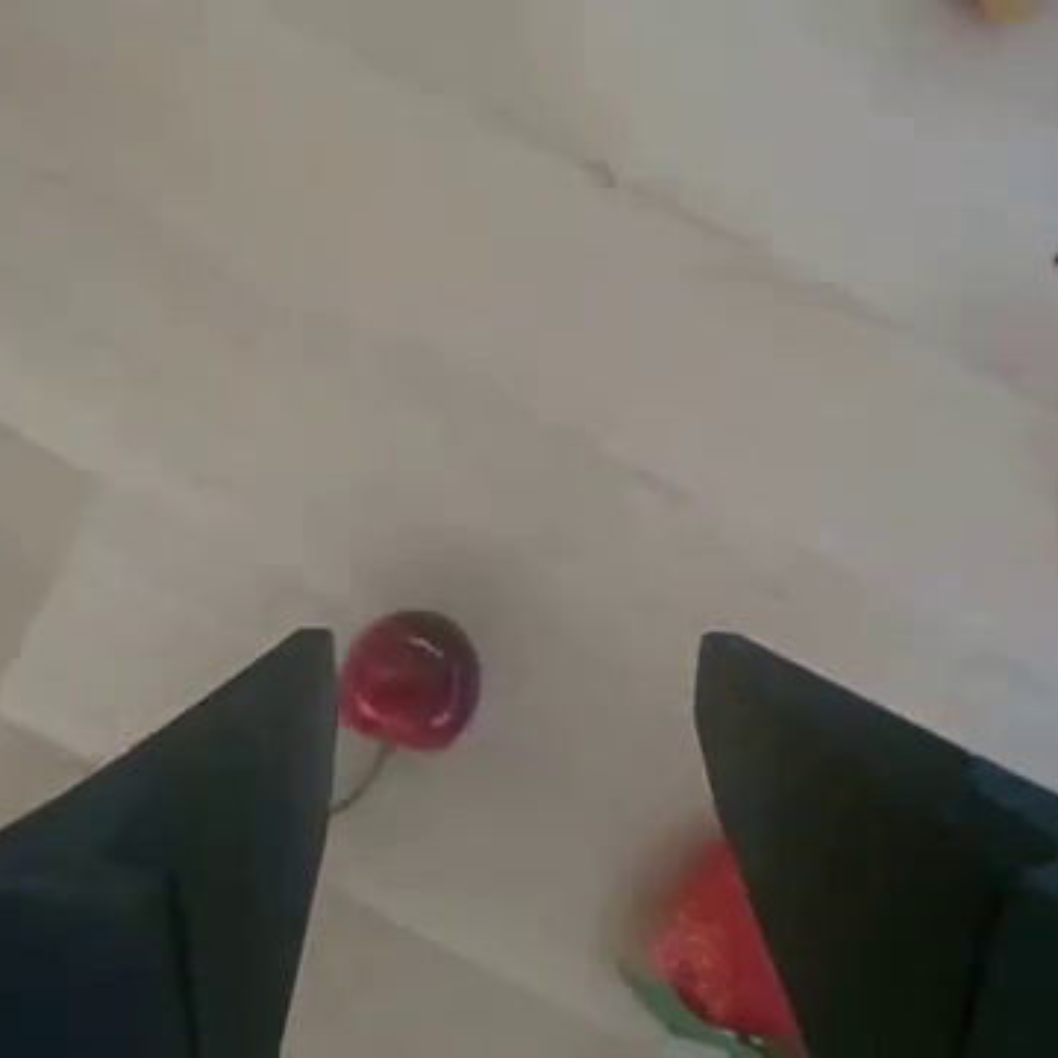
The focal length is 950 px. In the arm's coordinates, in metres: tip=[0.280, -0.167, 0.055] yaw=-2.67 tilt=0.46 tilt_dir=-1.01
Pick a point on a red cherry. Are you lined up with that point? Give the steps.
Red cherry: at (412, 680)
Going straight down, the gripper lands at: (521, 668)
Error right in the image ≈ -0.017 m
Error up in the image ≈ -0.001 m
Image right, in the arm's axes = (cos(yaw), sin(yaw)) = (cos(-2.67), sin(-2.67)) = (-0.891, -0.454)
Image up, in the arm's axes = (-sin(yaw), cos(yaw)) = (0.454, -0.891)
Move = error right · image right + error up · image up = -0.017 · (-0.891, -0.454) + (-0.001) · (0.454, -0.891) = (0.015, 0.009) m
New position = tip + move = (0.280, -0.167) + (0.015, 0.009) = (0.295, -0.158) m
Length of the move = √(0.015² + 0.009²) = 0.017 m
Lined up (within 0.02 m)? 0.017 < 0.02, so yes
